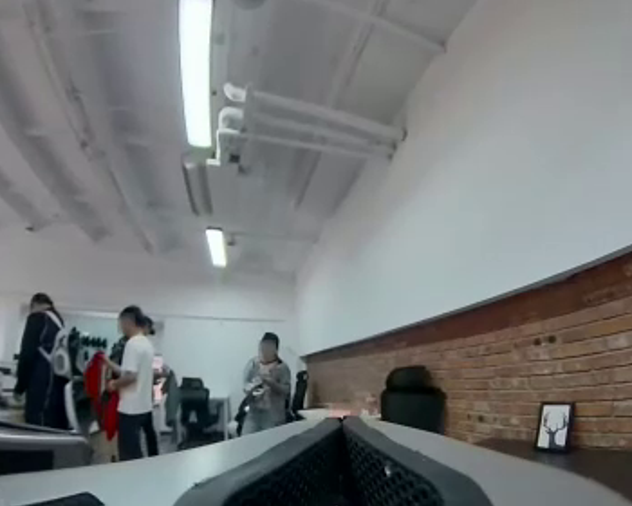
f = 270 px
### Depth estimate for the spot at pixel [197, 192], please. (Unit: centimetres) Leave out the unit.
249.2

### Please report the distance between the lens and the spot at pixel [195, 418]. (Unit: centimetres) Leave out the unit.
339.7

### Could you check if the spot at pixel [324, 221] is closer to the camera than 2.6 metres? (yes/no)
No.

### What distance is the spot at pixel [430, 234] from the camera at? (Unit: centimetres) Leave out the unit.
149.1

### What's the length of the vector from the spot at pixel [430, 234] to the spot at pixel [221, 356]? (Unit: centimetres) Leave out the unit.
417.1

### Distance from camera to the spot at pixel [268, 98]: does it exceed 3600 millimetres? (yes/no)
No.

